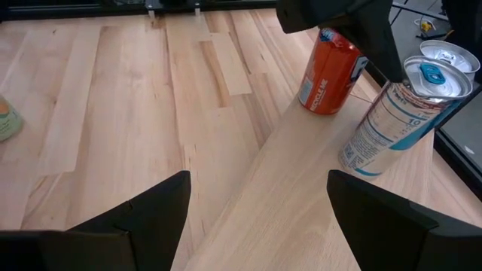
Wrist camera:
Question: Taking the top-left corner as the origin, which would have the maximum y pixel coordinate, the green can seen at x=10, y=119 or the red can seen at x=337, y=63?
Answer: the green can

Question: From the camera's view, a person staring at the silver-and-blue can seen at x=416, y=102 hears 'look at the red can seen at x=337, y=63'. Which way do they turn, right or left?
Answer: left

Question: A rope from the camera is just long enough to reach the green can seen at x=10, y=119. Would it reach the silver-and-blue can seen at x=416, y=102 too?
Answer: yes

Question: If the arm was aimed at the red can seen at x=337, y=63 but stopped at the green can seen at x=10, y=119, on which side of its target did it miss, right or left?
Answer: left

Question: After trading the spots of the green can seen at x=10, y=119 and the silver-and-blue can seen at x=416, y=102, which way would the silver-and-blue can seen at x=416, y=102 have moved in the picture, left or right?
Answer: left

